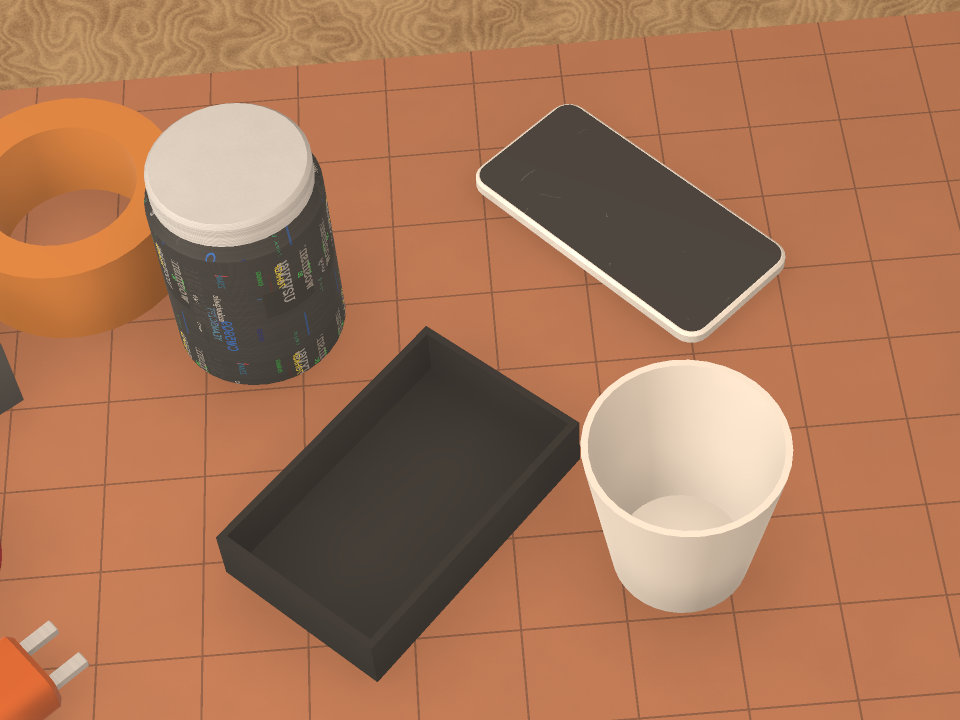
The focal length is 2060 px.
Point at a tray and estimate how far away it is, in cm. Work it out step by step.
Position in the image: (400, 501)
Endpoints: (290, 617), (507, 377)
Size in pixels = √((507 − 290)² + (617 − 377)²) = 324 px
Real size ≈ 14.9 cm
Depth = focal length × real size ÷ size in pixels = 2060 × 14.9 ÷ 324 = 94.7 cm
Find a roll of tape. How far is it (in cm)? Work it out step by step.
Position in the image: (98, 264)
Endpoints: (83, 335), (84, 98)
Size in pixels = √((84 − 83)² + (335 − 98)²) = 237 px
Real size ≈ 12.4 cm
Depth = focal length × real size ÷ size in pixels = 2060 × 12.4 ÷ 237 = 107.8 cm
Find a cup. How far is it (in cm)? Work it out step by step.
Position in the image: (685, 478)
Endpoints: (625, 587), (723, 366)
Size in pixels = √((723 − 625)² + (587 − 366)²) = 242 px
Real size ≈ 10.9 cm
Depth = focal length × real size ÷ size in pixels = 2060 × 10.9 ÷ 242 = 92.8 cm
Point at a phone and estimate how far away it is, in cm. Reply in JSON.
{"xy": [631, 222], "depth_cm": 103.2}
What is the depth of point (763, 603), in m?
0.913
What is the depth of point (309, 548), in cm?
93.7
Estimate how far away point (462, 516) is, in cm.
94.3
